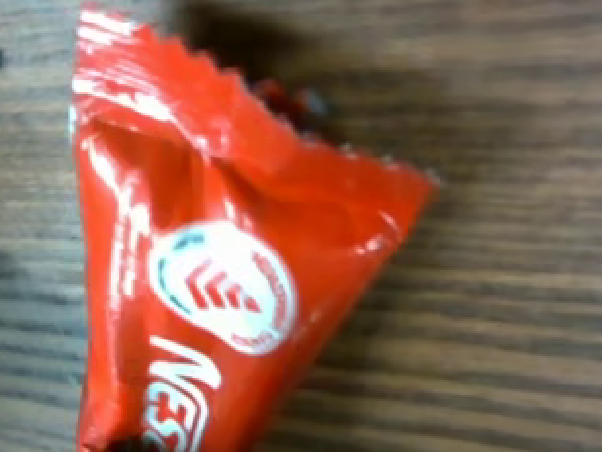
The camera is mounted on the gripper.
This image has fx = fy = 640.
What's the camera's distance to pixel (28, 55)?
66 millimetres
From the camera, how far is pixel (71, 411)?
97 millimetres
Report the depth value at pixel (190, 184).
59 millimetres
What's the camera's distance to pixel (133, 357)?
69 millimetres
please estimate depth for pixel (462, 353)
74 millimetres
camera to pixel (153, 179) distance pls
60 millimetres
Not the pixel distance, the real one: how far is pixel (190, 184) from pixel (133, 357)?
23 millimetres
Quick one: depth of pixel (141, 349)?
68 millimetres
